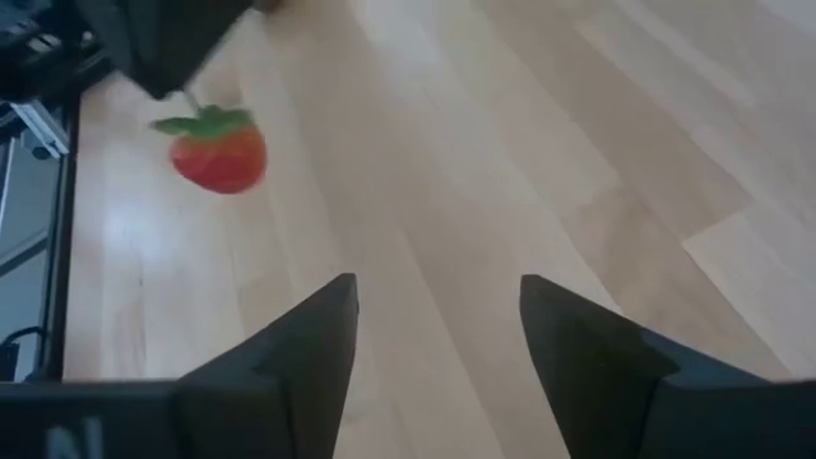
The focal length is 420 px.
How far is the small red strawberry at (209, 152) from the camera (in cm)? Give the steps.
True span: about 2.7 cm
Opposite edges: (172, 164), (262, 137)
Span in the image = sqrt((262 - 172)^2 + (164 - 137)^2) = 94 px
Distance = focal length * true span / span in the image = 420 * 2.7 / 94 = 12.1 cm
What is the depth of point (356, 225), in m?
0.304
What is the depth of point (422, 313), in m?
0.260
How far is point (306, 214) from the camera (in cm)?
32.5
